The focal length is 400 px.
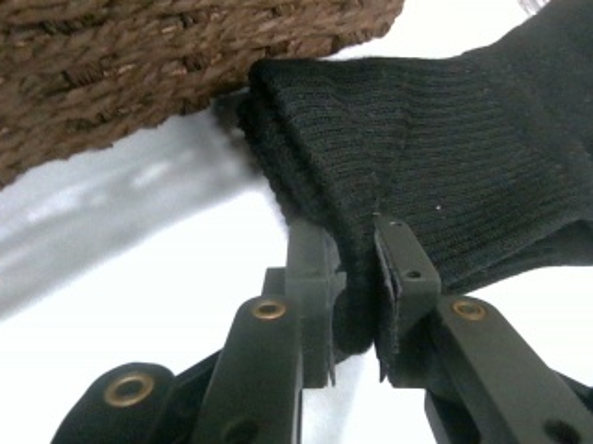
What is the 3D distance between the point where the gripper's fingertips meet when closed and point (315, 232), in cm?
2.7

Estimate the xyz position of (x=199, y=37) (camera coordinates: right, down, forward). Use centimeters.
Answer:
(-2.3, -4.4, 9.6)

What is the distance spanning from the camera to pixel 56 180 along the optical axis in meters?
0.105

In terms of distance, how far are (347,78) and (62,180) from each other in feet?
0.257

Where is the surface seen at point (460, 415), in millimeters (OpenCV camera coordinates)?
(26, 30, 62)

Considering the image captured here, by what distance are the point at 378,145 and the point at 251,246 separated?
44mm

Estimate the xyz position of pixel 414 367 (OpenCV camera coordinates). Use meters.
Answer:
(0.022, 0.027, 0.073)

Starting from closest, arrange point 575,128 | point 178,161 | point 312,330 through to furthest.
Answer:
1. point 312,330
2. point 178,161
3. point 575,128

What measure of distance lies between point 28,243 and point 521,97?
0.506 feet

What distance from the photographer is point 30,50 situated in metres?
0.077

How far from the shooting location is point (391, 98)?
0.108 meters

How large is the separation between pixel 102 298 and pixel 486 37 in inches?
6.78

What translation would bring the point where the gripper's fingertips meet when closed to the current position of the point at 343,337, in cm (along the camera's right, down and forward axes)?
(-0.3, 1.7, -2.8)

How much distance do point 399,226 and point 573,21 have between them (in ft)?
0.490

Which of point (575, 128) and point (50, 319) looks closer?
point (50, 319)

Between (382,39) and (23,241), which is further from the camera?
(382,39)

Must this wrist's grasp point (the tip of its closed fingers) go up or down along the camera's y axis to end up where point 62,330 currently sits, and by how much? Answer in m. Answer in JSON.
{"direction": "down", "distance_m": 0.018}

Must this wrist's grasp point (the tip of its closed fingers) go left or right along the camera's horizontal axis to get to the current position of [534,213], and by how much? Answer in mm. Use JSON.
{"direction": "right", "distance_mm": 51}

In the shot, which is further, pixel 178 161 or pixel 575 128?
pixel 575 128

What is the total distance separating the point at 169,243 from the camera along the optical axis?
107 millimetres

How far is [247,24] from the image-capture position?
0.336 ft

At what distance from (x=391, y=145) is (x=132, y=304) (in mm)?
76

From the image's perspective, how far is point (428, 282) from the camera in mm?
69

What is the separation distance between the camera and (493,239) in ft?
0.321

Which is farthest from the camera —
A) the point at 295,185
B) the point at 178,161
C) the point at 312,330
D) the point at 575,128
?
the point at 575,128

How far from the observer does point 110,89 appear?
9.3cm

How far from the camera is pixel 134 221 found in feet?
0.351
